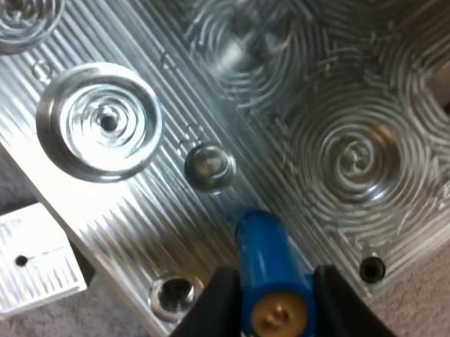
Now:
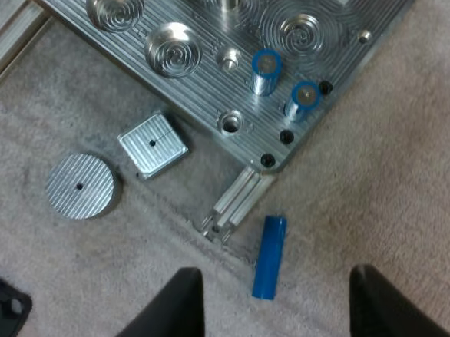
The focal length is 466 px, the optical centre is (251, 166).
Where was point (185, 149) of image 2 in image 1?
[82, 285]
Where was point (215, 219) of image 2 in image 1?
out of view
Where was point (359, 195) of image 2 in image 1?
out of view
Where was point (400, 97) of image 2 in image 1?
out of view
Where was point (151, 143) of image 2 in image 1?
[18, 261]
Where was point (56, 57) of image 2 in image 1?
out of view
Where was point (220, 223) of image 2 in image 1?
out of view
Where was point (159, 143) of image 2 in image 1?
[34, 264]
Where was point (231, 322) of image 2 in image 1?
out of view
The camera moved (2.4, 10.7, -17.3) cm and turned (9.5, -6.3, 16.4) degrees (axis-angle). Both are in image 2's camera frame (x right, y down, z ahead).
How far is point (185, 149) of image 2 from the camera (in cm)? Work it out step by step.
Match in image 1: (82, 285)
Lens distortion: small
Without the rotation = (82, 285) rotated by (-9.5, 6.3, -16.4) degrees = (181, 404)
Disparity in y = 404 - 149 = 255 px
Pixels from centre = 404 - 166 = 238 px
Depth = (focal length * move down - pixels from centre * move ahead) / disparity = (466 * 10.7 - 238 * (-17.3)) / 255 = (4986.2 - (-4117.4)) / 255 = 9103.6 / 255 = 35.7 cm
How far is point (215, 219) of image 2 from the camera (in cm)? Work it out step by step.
Match in image 1: out of view, so can't triangulate
Depth: about 36.8 cm
